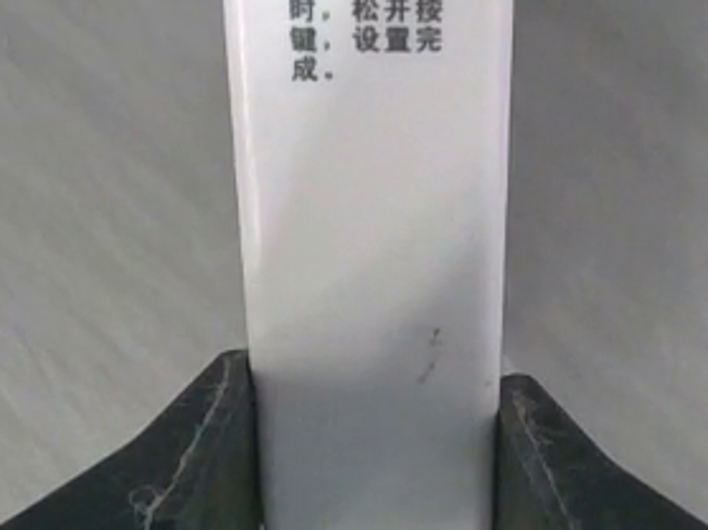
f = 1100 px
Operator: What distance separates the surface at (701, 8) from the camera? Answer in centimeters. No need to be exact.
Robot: around 18 centimeters
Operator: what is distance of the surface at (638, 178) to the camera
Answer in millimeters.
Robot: around 190 millimeters
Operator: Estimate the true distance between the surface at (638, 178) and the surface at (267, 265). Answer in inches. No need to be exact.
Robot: around 4 inches
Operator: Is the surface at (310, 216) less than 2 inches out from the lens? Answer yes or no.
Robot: no
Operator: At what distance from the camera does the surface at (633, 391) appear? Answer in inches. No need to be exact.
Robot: around 8 inches
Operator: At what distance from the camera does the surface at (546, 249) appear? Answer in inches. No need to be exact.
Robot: around 8 inches
